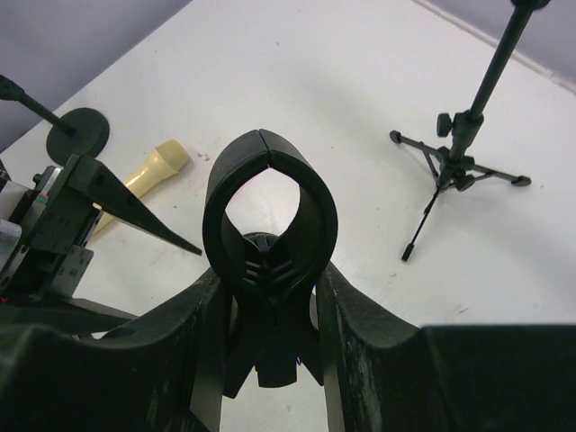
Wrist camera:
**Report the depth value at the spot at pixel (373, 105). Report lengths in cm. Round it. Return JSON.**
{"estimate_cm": 52}

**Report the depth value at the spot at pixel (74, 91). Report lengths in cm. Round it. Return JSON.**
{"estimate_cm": 70}

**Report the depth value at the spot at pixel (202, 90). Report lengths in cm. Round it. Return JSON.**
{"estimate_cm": 60}

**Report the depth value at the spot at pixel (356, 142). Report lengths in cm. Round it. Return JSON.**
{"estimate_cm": 50}

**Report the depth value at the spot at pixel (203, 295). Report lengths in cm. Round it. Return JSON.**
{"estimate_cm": 10}

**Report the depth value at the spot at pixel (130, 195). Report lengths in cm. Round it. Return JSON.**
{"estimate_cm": 24}

